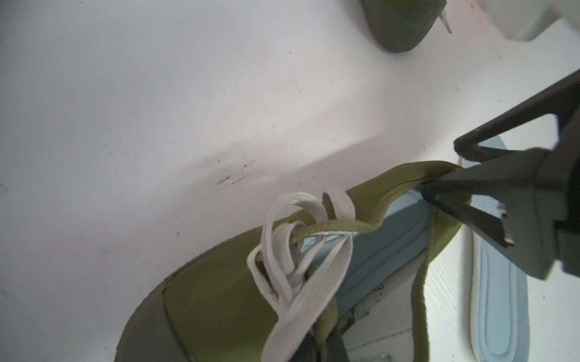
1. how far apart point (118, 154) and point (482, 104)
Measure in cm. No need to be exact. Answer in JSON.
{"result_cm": 40}
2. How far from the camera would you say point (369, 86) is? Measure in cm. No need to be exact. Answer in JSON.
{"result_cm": 23}
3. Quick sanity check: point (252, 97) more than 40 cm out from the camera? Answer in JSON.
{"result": false}
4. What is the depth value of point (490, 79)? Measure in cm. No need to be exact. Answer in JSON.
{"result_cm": 27}
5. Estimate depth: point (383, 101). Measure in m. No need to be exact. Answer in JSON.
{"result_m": 0.23}
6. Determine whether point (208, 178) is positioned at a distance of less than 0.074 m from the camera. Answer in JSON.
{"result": false}
